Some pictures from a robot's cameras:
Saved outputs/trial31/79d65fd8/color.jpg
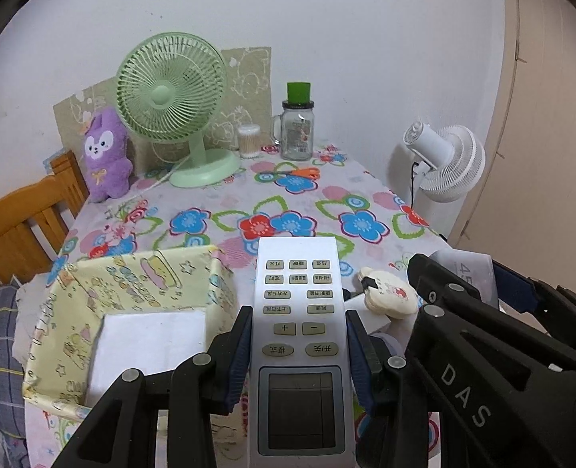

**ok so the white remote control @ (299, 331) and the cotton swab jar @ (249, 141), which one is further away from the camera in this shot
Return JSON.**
{"value": "cotton swab jar"}

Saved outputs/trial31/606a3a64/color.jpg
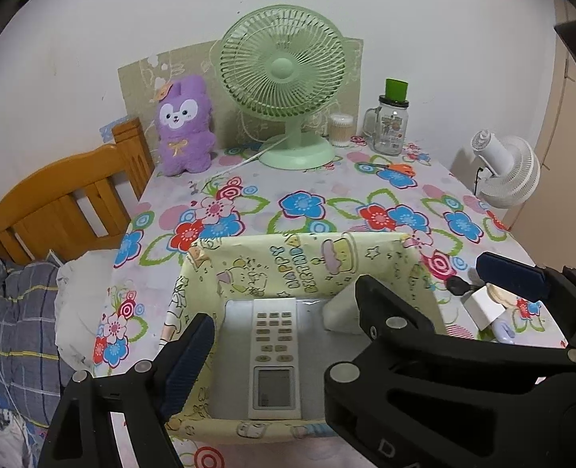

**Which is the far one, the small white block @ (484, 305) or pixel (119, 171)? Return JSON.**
{"value": "pixel (119, 171)"}

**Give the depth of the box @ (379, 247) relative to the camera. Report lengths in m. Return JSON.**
{"value_m": 0.209}

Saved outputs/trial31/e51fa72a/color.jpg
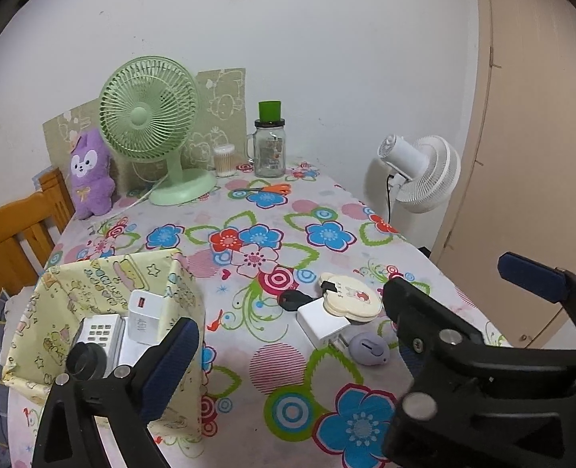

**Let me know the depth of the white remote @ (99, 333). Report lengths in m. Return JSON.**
{"value_m": 0.203}

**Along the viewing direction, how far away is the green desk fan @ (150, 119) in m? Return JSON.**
{"value_m": 0.353}

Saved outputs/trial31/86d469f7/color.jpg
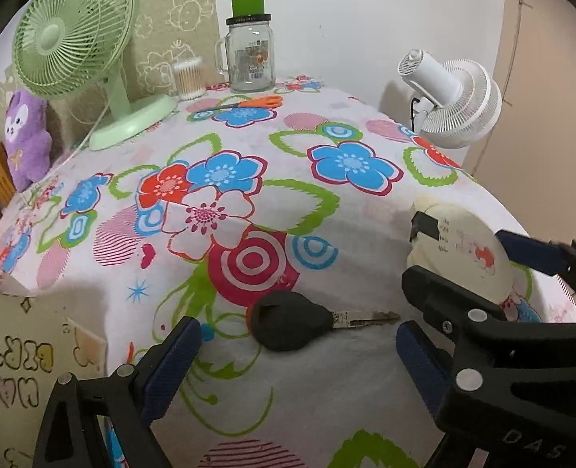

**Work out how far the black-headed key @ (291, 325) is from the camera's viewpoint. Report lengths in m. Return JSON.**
{"value_m": 0.111}

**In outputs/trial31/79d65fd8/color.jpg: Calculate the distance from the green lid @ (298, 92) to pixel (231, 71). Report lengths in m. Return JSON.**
{"value_m": 0.196}

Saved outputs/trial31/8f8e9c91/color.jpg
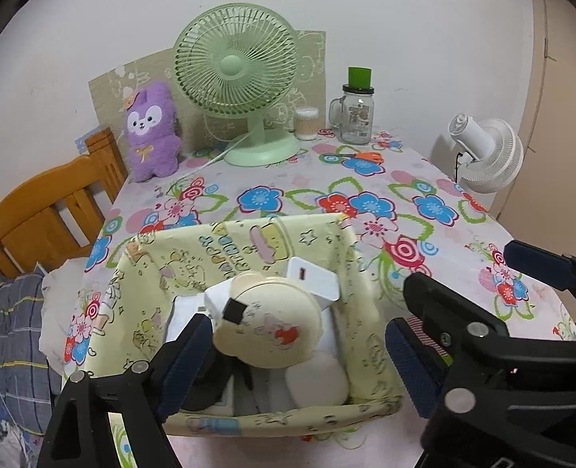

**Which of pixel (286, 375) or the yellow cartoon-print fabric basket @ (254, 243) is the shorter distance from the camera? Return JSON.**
{"value": "pixel (286, 375)"}

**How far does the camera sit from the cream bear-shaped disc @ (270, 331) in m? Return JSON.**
{"value_m": 0.168}

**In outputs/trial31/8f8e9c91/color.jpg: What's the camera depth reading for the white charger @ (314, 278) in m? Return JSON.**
{"value_m": 0.190}

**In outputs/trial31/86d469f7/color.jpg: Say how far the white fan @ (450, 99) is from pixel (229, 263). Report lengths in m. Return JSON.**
{"value_m": 0.644}

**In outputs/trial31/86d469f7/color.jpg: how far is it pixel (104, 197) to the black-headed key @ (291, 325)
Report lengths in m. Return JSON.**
{"value_m": 0.223}

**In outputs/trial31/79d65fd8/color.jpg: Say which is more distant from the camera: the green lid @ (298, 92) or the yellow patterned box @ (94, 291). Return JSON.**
{"value": "green lid"}

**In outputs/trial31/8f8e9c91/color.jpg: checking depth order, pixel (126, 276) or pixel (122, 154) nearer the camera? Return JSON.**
{"value": "pixel (126, 276)"}

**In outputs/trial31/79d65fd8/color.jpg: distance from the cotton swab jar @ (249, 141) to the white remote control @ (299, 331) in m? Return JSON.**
{"value_m": 0.548}

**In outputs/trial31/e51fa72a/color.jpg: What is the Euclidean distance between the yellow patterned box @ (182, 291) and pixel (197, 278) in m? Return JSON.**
{"value_m": 0.126}

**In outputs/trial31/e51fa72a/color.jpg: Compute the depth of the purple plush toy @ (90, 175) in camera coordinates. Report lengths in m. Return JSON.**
{"value_m": 0.437}

